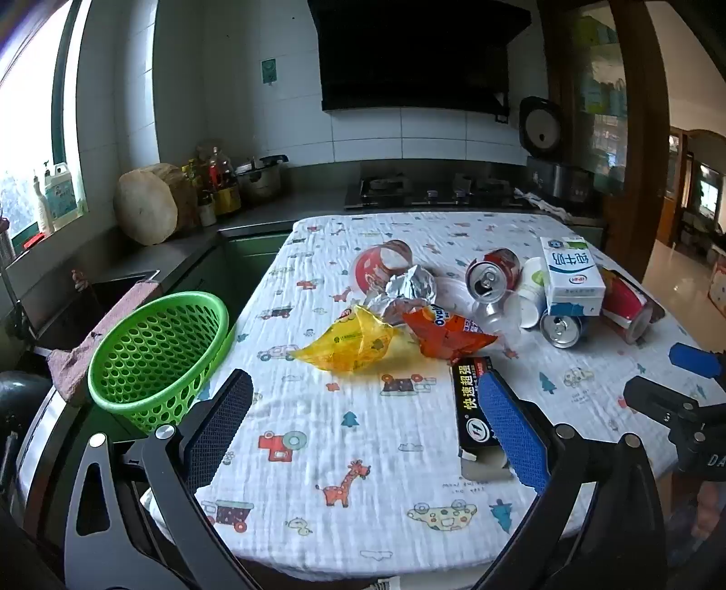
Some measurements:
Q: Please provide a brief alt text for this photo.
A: Robotic grippers face a kitchen table scattered with empty packaging beside a perforated basket.
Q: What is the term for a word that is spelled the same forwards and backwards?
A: Such a word is called a palindrome.
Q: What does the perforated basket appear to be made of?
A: Green plastic
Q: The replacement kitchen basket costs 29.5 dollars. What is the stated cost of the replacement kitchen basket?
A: The stated cost of the replacement kitchen basket is 29.5 dollars.
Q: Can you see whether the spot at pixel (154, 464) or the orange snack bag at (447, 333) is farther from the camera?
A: The orange snack bag at (447, 333).
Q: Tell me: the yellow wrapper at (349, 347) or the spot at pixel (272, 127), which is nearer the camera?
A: The yellow wrapper at (349, 347).
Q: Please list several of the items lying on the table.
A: Cans, snack wrappers, crumpled foil, cartons
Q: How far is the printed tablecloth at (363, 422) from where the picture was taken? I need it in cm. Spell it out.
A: Twenty-four centimetres.
